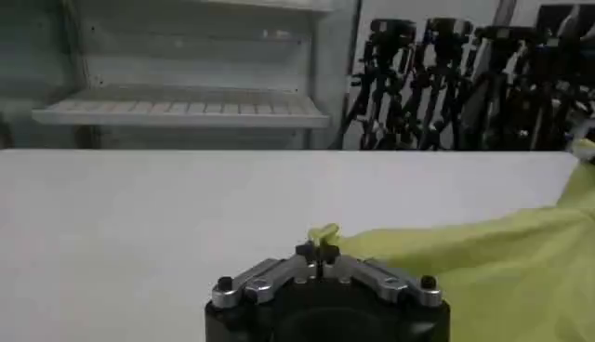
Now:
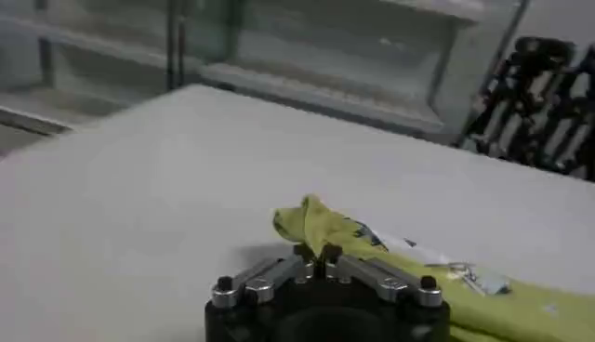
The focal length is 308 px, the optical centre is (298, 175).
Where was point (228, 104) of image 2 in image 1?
[46, 170]
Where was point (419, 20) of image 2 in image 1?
[279, 15]
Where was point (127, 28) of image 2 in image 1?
out of view
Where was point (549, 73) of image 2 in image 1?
[402, 50]
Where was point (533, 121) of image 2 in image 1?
[400, 95]
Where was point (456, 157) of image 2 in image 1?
[330, 161]
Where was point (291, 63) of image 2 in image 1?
[157, 82]
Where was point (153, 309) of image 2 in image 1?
out of view
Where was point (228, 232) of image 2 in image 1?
out of view
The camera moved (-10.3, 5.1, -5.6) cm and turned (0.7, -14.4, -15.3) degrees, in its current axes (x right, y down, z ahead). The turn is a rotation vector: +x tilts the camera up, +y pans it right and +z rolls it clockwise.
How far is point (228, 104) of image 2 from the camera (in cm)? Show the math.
Match in image 1: (46, 170)
Lens distortion: small
Without the rotation = (46, 170) rotated by (-0.7, 14.4, 15.3) degrees = (162, 127)
Disparity in x = 162 - 228 = -66 px
Pixels from centre = 162 - 298 = -136 px
Depth = (focal length × move right - pixels from centre × move ahead) / disparity = (308 × (-10.3) - (-136) × (-5.6)) / (-66) = (-3172.4 - 761.6) / (-66) = -3934 / (-66) = 59.6 cm
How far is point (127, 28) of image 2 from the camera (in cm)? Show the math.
Match in image 1: out of view, so can't triangulate
Depth by eye ≈ 137.5 cm
